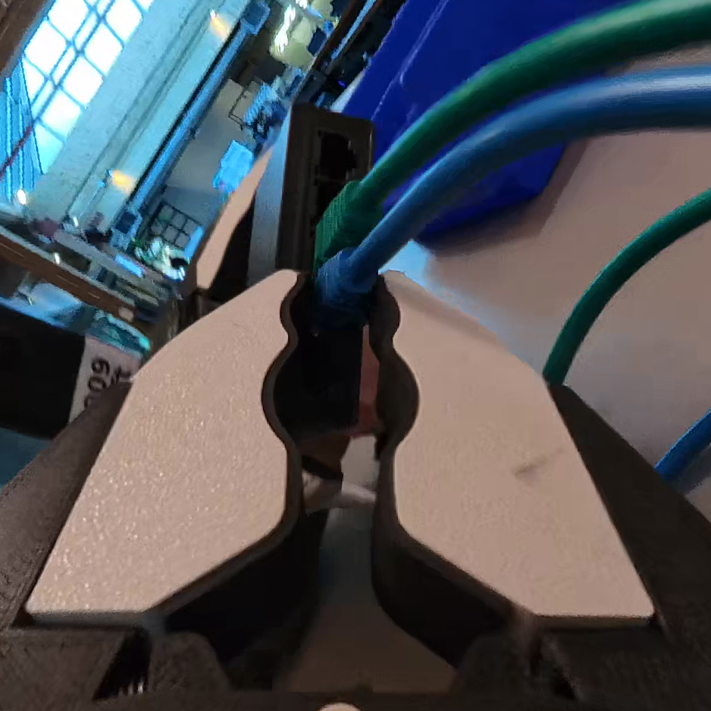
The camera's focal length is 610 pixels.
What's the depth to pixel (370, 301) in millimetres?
125 millimetres
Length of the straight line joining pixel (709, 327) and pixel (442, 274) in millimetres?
228 millimetres
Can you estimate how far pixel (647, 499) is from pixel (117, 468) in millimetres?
67 millimetres
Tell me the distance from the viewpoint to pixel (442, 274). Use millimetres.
408 millimetres
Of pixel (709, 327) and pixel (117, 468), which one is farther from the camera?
pixel (709, 327)
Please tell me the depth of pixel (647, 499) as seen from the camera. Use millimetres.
78 millimetres
